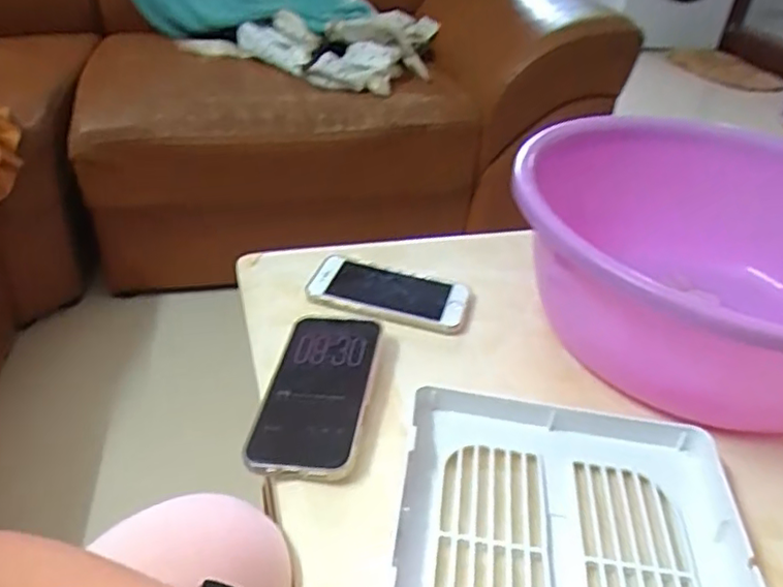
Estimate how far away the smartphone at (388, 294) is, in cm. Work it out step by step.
Edge pixels: (312, 276), (467, 312)
Actual size across the view ≈ 14.3 cm
Size in pixels = sqrt((467 - 312)^2 + (312 - 276)^2) = 159 px
Focal length ≈ 650 px
Depth = focal length * actual size / size in pixels = 650 * 14.3 / 159 = 58.5 cm
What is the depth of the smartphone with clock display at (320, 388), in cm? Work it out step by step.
Edge pixels: (329, 318), (293, 474)
Actual size across the view ≈ 11.6 cm
Size in pixels = sqrt((329 - 293)^2 + (474 - 318)^2) = 160 px
Depth = focal length * actual size / size in pixels = 650 * 11.6 / 160 = 47.1 cm
